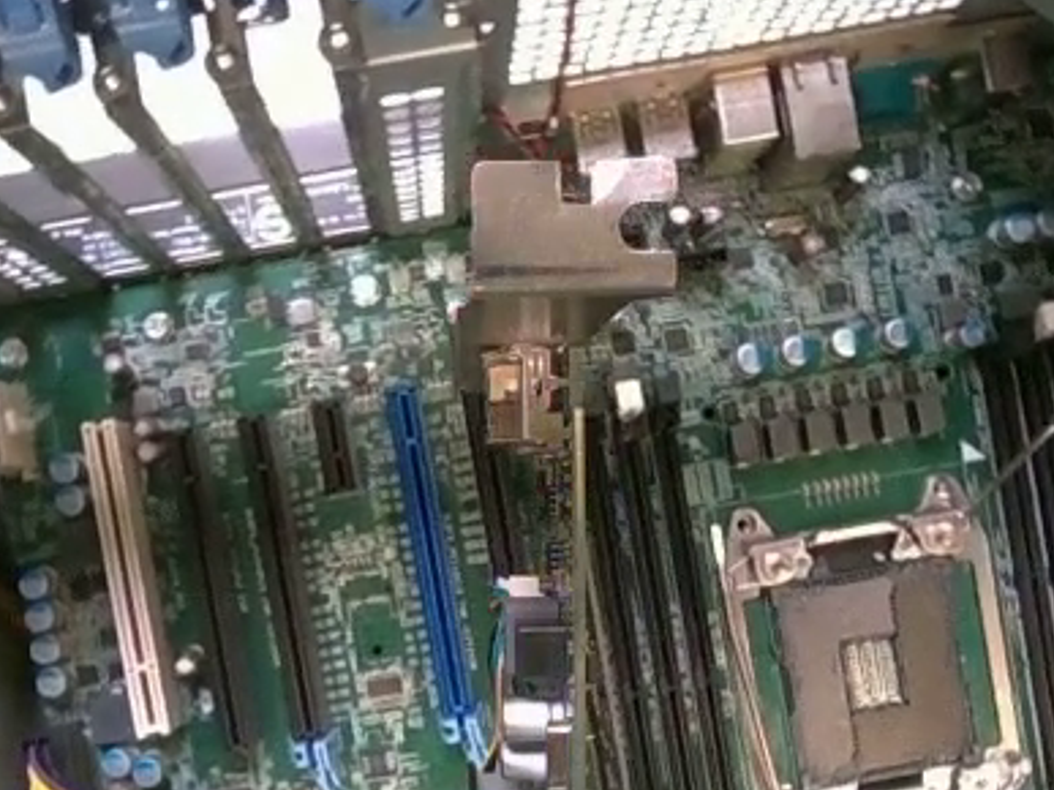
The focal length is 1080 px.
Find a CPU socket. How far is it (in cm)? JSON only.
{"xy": [845, 617], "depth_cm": 29.5}
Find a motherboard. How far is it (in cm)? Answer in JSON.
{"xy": [894, 725], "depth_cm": 29.6}
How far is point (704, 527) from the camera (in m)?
0.30
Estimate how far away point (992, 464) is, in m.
0.30
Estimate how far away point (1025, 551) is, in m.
0.29
